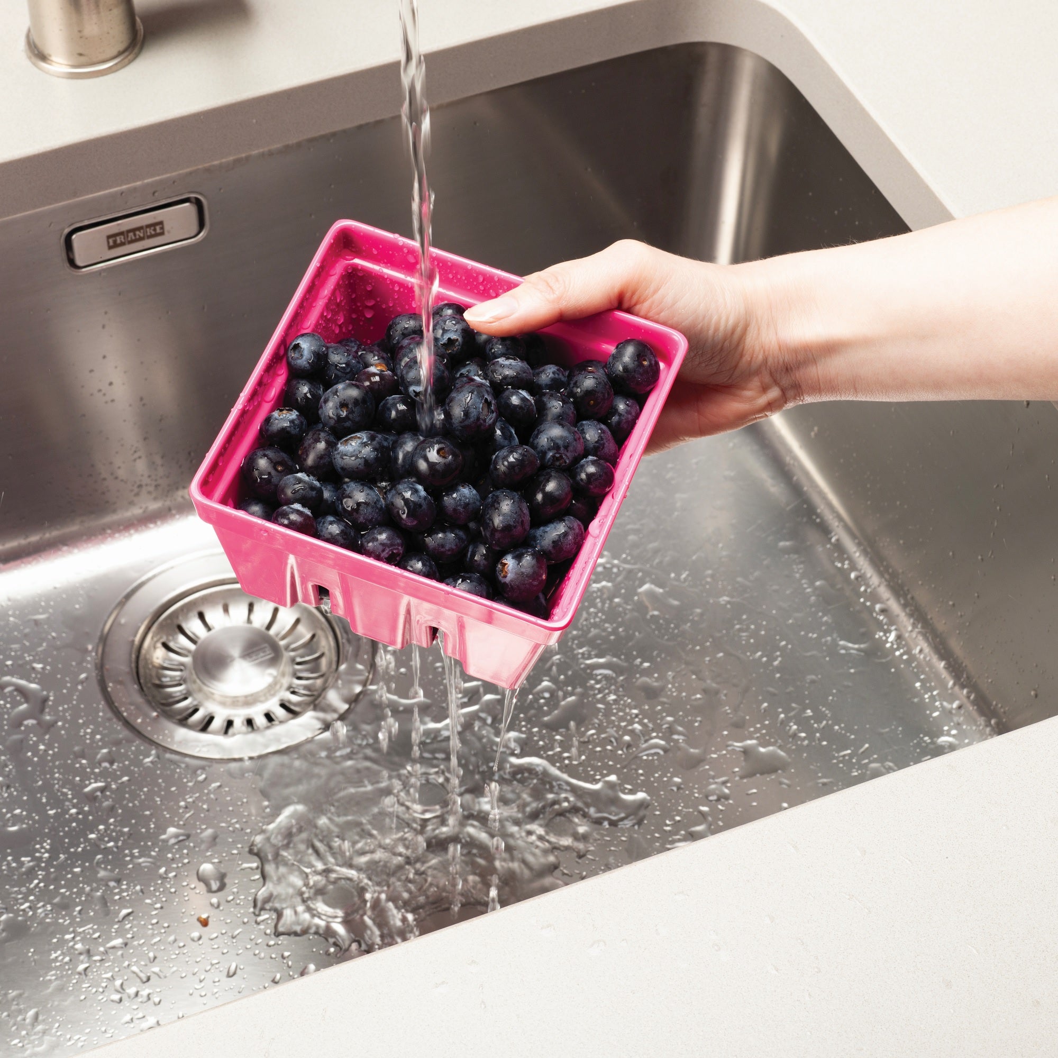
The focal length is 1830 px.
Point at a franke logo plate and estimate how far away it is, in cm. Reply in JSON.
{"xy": [134, 233], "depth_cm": 69.0}
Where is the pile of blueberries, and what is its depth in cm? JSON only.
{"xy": [452, 471], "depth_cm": 56.2}
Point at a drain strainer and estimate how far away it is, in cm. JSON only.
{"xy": [225, 663], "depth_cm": 75.5}
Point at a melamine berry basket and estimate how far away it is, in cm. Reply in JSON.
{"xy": [368, 584], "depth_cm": 55.3}
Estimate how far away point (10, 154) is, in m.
0.643
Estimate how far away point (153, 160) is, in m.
0.670
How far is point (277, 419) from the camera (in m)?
0.576
